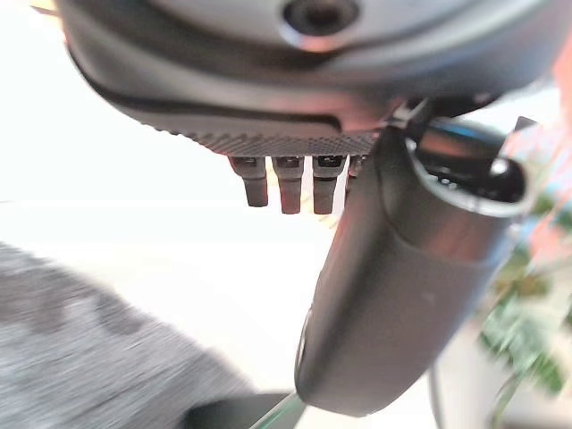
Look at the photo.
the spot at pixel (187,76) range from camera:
0.045 metres
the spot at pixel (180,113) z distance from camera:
0.054 metres
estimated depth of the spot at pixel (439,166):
0.051 metres
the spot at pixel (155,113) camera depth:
0.055 metres
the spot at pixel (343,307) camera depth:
0.068 metres
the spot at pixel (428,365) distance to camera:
0.072 metres
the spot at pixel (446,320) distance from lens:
0.060 metres
